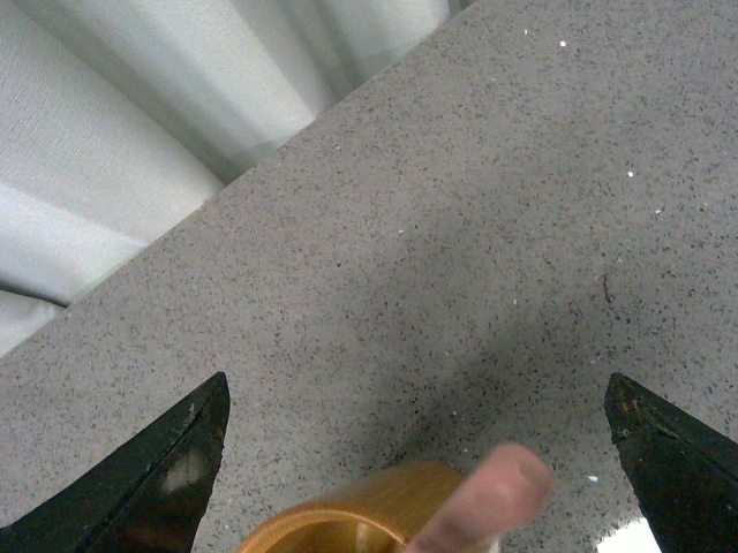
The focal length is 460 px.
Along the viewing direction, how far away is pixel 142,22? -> 25.7 cm
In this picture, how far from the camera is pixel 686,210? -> 24.9 cm
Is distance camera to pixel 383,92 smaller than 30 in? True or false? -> true
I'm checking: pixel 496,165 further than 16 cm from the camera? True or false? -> true
